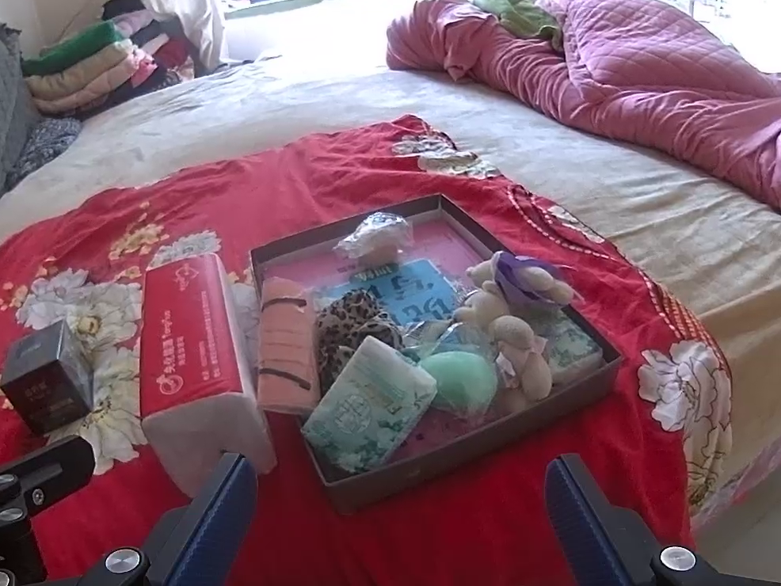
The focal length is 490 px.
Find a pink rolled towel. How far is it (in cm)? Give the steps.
Position in the image: (283, 348)
Opposite edges: (258, 346), (317, 346)
Span in pixels = 317 - 258 = 59 px
Actual span ≈ 4.0 cm
Distance = focal length × actual span / span in pixels = 490 × 4.0 / 59 = 33.2 cm
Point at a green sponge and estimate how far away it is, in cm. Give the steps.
Position in the image: (455, 380)
Opposite edges: (458, 351), (458, 417)
Span in pixels = 417 - 351 = 66 px
Actual span ≈ 4.4 cm
Distance = focal length × actual span / span in pixels = 490 × 4.4 / 66 = 32.7 cm
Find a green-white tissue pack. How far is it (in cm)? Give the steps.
Position in the image: (372, 408)
Opposite edges: (329, 466), (407, 359)
Span in pixels = √((407 - 329)² + (466 - 359)²) = 132 px
Actual span ≈ 8.2 cm
Distance = focal length × actual span / span in pixels = 490 × 8.2 / 132 = 30.4 cm
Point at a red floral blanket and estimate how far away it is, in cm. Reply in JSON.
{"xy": [99, 234], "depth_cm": 64.2}
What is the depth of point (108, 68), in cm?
149.2
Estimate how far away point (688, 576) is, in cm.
7.1
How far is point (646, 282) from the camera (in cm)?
41.8
